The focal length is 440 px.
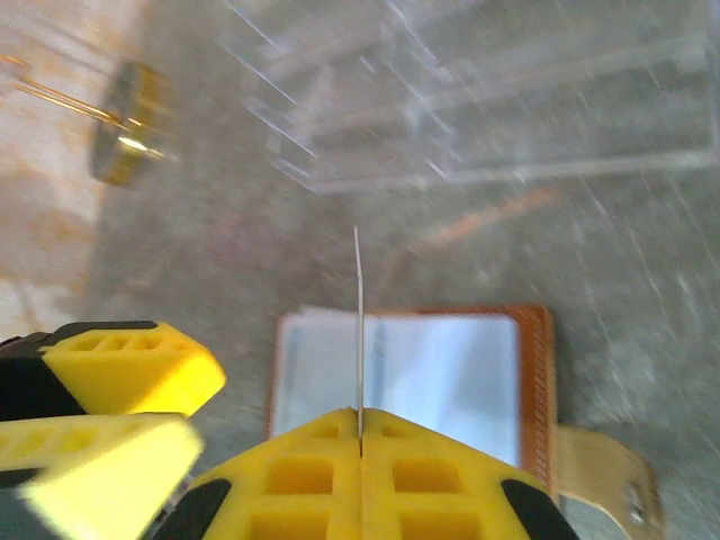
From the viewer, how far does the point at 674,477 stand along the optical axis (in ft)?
0.417

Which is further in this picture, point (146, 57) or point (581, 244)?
point (146, 57)

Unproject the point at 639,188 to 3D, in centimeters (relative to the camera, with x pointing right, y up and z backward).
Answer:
(9.2, 2.6, -14.7)

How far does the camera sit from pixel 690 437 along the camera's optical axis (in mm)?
126

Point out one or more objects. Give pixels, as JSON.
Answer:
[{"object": "card", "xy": [357, 315]}]

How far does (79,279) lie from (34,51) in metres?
0.308

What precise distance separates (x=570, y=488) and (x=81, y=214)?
69.2 cm

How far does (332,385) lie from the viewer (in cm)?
22.1

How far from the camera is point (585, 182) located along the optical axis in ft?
0.521

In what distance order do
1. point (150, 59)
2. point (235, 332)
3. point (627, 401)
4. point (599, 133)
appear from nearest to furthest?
point (627, 401), point (599, 133), point (235, 332), point (150, 59)

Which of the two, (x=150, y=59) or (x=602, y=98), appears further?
(x=150, y=59)

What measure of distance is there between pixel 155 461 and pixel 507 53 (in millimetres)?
203

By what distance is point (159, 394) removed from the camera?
0.537 feet

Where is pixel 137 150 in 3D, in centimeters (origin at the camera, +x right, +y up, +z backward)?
(-25.8, 13.2, -49.7)

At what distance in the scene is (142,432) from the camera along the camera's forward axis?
119mm

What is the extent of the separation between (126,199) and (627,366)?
52.3 centimetres

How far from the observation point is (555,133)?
170 mm

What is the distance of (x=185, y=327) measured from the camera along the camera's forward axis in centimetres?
35.0
